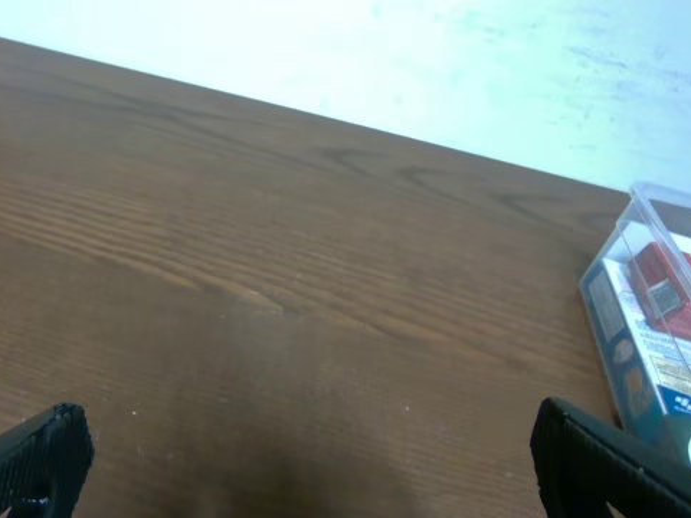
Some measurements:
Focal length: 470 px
<question>How should I move, left or right, to get my gripper in line with the container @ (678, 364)? Use a full sentence.</question>
<answer>For alignment with the container, the direction of travel is right.</answer>
<question>Depth estimate for the container, please. No need to be exact. Use a full sentence.</question>
<answer>Judging by eye, the container is 305 millimetres from the camera.</answer>
